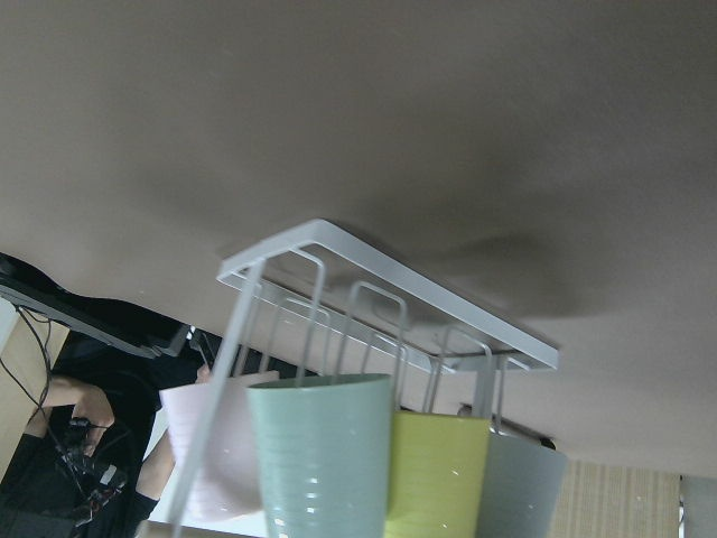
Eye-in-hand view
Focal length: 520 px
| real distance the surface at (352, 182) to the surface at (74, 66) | 12.2 centimetres |
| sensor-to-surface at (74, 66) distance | 20.7 centimetres |
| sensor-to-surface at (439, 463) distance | 27.3 centimetres |
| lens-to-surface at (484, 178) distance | 21.2 centimetres |
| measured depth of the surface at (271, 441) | 24.5 centimetres |
